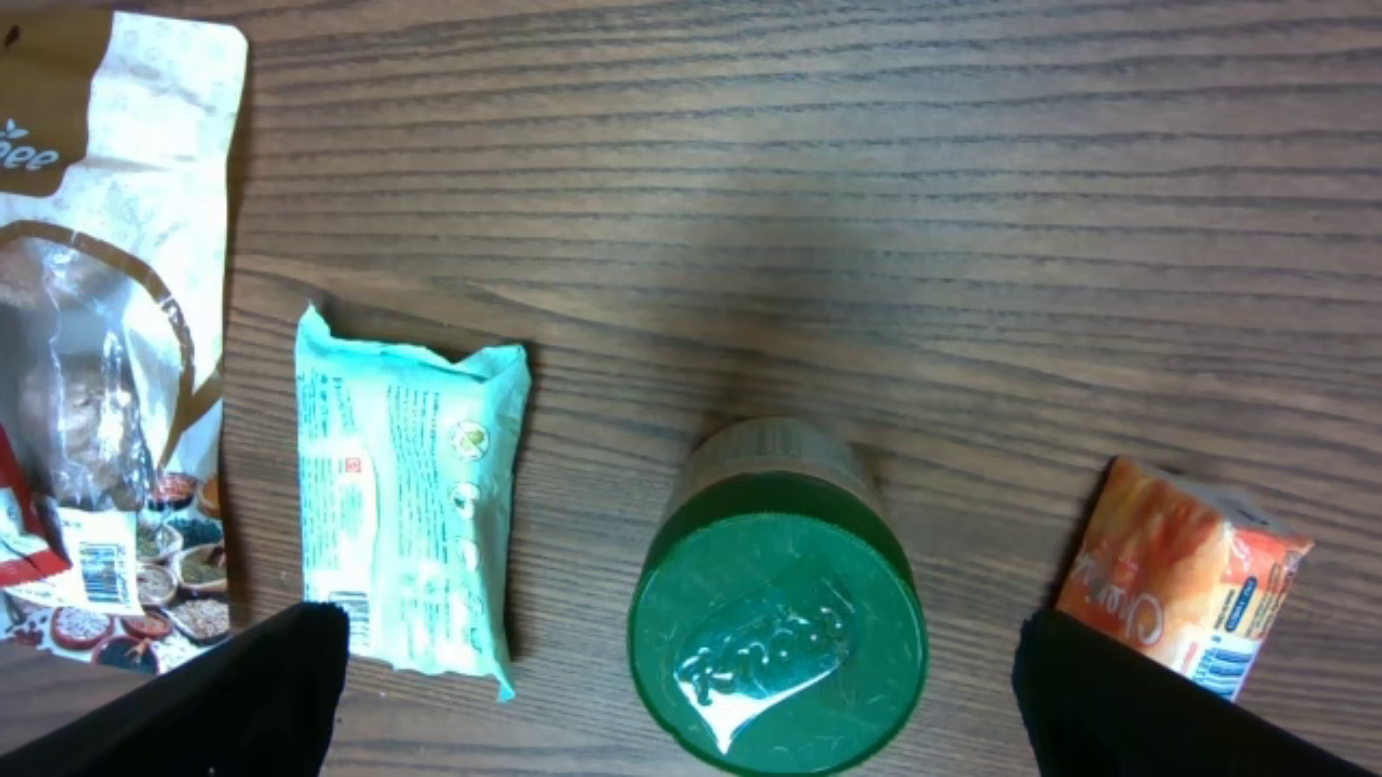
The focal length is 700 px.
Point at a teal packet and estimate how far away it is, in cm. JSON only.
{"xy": [411, 497], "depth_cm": 22.5}
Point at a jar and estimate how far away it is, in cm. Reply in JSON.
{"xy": [780, 626], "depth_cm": 14.9}
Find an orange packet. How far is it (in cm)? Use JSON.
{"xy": [1180, 573], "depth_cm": 17.2}
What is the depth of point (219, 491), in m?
0.26
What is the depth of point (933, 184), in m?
0.21
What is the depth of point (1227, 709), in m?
0.07
